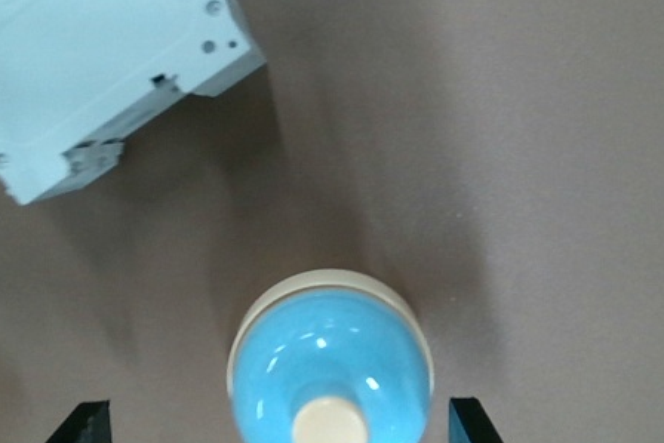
Find the blue bell and give the pixel. Answer 'unknown' if you can't see it.
Answer:
(329, 399)
